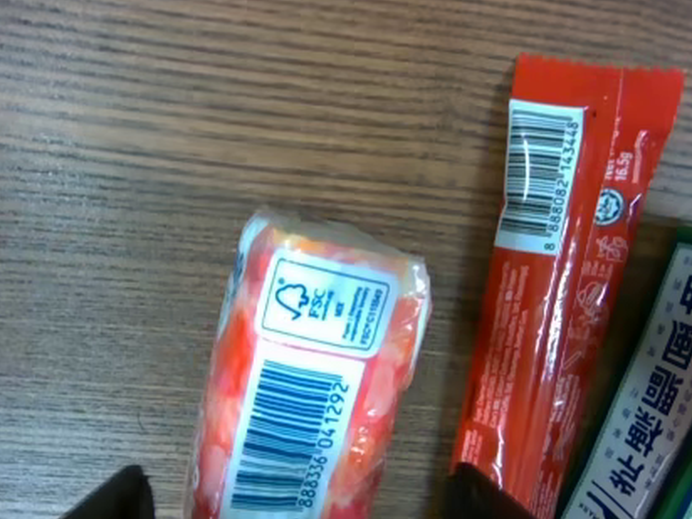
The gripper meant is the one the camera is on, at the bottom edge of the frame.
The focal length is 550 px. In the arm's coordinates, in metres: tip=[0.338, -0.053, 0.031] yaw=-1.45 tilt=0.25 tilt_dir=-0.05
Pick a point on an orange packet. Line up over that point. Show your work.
Orange packet: pixel (309, 335)
Where the gripper would land: (296, 494)
Offset right in the picture ~ 0.001 m
Offset up in the picture ~ 0.033 m
Picture right, in the arm's axes = (cos(yaw), sin(yaw)) = (cos(-1.45), sin(-1.45)) = (0.121, -0.993)
Picture up, in the arm's axes = (-sin(yaw), cos(yaw)) = (0.993, 0.121)
Move = offset right * picture right + offset up * picture up = 0.001 * (0.121, -0.993) + 0.033 * (0.993, 0.121) = (0.033, 0.003) m
Goal = tip + move = (0.338, -0.053) + (0.033, 0.003) = (0.371, -0.050) m
Length of the move = sqrt(0.033**2 + 0.003**2) = 0.033 m
Lined up already (within 0.02 m)? 0.033 >= 0.02, so no
